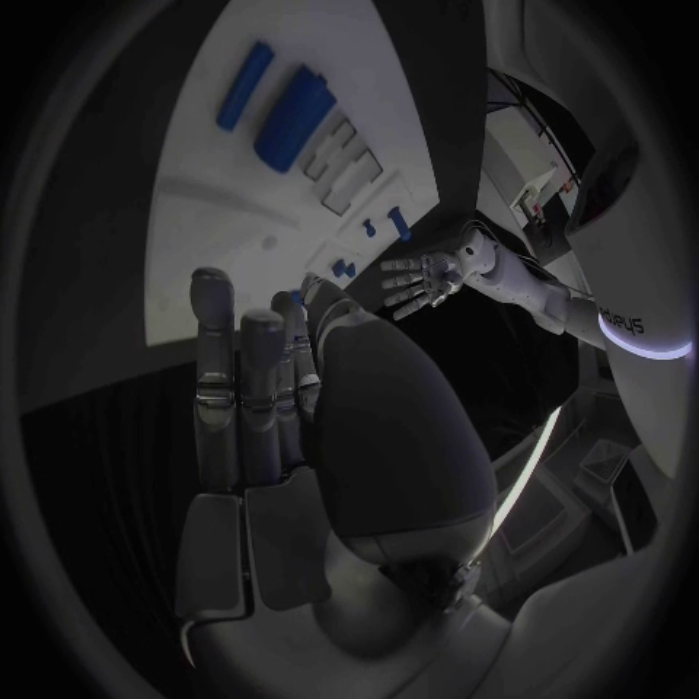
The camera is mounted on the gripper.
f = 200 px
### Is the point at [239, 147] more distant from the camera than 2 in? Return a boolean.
True

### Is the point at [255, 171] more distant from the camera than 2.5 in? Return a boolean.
True

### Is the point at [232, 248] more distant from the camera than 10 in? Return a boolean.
False

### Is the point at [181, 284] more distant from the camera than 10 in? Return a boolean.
False

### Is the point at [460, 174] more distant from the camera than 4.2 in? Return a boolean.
True

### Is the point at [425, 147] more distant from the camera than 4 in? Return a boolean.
True

